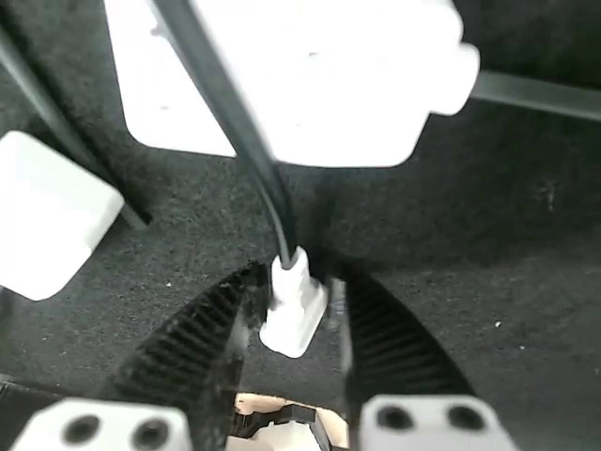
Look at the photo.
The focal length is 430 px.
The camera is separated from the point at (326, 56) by 6.3 centimeters.
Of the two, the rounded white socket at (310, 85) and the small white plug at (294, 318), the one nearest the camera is the rounded white socket.
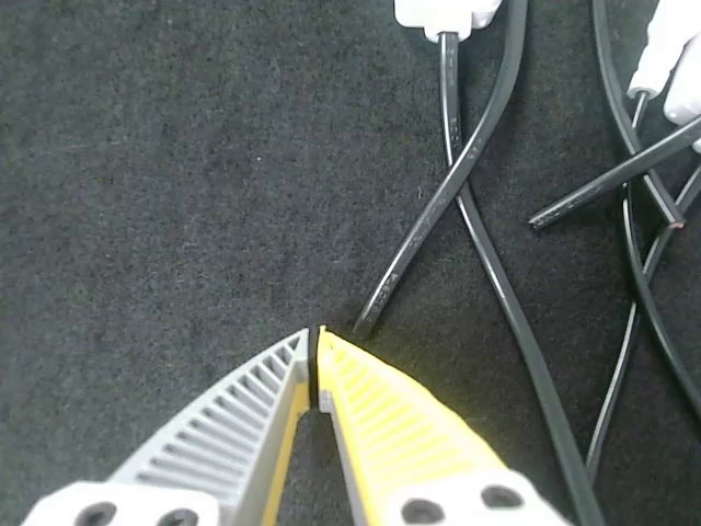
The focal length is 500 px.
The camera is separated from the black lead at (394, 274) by 13.5 centimeters.
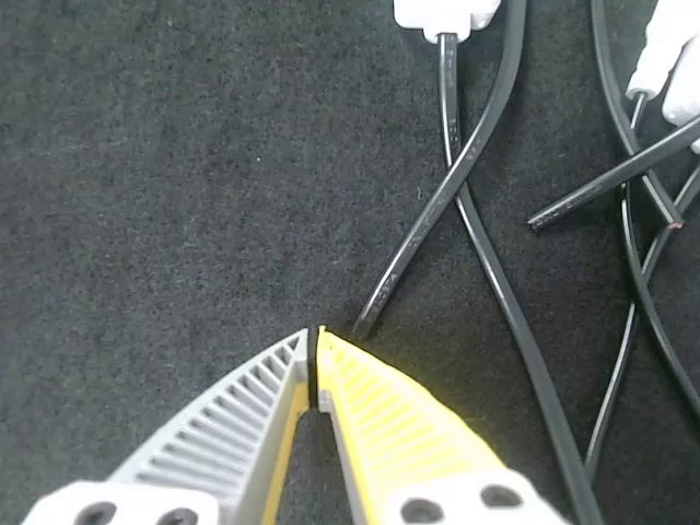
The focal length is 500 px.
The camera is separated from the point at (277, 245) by 14.0 centimeters.
